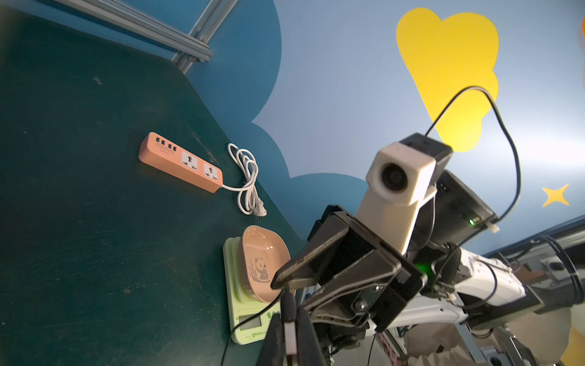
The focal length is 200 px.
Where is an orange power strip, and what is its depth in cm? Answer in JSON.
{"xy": [161, 153], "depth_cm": 35.9}
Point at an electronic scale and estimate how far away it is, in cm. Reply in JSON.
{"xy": [244, 306], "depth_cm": 35.9}
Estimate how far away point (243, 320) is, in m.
0.347
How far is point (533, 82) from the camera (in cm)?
44.5
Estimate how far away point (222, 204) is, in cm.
46.5
